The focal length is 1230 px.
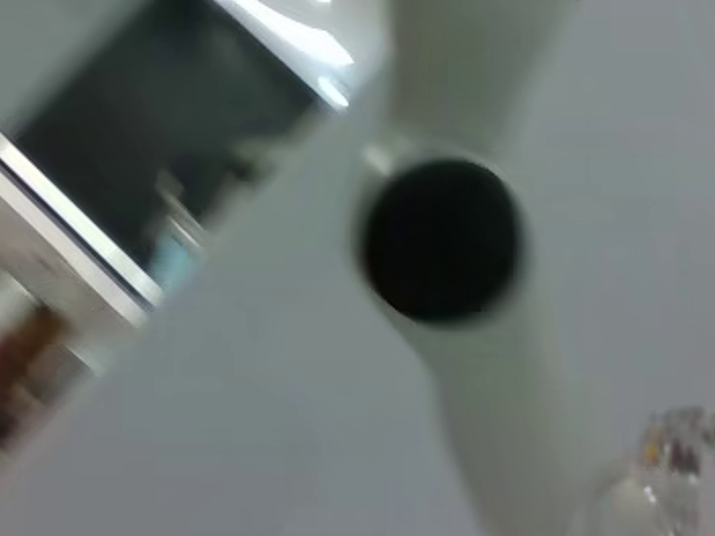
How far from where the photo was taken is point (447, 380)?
38.9cm

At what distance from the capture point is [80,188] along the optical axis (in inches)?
157.98

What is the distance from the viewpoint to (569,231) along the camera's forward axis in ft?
2.545

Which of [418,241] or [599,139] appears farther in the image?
[599,139]

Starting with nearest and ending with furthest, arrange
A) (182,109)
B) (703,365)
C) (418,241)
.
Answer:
(418,241) → (703,365) → (182,109)

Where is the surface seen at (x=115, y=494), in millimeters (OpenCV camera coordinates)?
(-153, 142, 778)

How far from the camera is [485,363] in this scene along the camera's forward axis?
38.4 cm

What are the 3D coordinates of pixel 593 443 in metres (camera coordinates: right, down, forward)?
(0.141, 0.105, 0.755)

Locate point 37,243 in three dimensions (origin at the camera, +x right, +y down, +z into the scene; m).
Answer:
(-1.040, -0.079, 3.972)

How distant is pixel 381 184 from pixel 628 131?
0.438 meters

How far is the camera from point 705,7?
2.594 ft

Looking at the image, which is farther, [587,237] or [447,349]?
[587,237]

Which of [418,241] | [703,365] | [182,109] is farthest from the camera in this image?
[182,109]

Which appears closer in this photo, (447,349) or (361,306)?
(447,349)

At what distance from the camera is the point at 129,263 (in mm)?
3919

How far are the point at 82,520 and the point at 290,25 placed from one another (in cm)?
338.2

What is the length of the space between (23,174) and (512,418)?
3.820 meters

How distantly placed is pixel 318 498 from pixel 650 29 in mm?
362

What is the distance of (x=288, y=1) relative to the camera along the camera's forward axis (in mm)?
4039

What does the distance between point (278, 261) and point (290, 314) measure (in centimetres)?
3.5

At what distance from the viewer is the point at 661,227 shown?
771 millimetres

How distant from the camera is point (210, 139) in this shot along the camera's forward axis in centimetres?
401.2

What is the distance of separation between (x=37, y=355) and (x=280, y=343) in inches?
53.21
